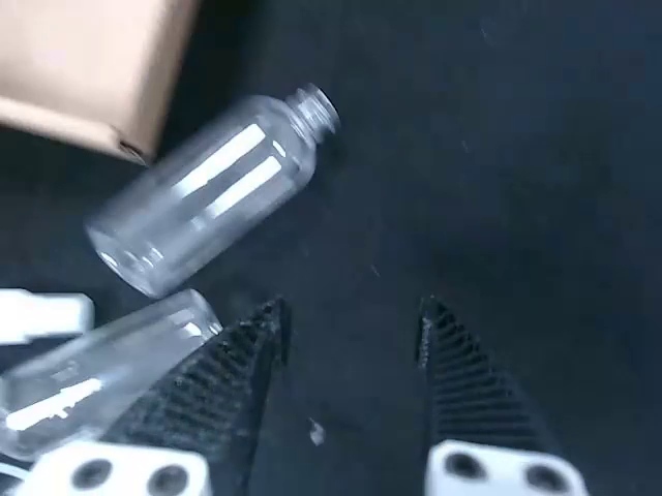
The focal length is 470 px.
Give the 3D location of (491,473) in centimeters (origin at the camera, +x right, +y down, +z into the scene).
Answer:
(2.6, 3.5, 7.2)

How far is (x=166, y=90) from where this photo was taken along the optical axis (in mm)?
209

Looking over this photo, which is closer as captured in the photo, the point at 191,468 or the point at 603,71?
the point at 191,468

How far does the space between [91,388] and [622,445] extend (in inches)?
10.83

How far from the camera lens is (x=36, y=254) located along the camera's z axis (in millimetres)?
212

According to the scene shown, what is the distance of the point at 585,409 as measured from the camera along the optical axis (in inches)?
10.08

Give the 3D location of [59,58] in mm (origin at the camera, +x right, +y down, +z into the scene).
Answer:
(-116, -83, 209)

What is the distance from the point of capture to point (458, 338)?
111 mm

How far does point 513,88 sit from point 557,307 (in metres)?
0.115

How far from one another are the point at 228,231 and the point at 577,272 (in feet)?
0.591

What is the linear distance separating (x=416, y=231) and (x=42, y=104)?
18.1cm

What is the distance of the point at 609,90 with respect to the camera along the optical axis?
0.795 feet

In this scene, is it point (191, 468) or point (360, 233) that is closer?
point (191, 468)

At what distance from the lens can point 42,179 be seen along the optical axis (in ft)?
0.688

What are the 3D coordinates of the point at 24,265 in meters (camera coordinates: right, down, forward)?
(-0.134, 0.009, 0.212)

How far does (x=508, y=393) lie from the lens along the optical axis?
0.308ft

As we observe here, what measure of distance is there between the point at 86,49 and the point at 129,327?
0.125 meters

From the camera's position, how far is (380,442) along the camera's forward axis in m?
0.244

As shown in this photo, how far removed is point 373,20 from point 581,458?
0.255 meters

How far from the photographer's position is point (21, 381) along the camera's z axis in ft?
0.660
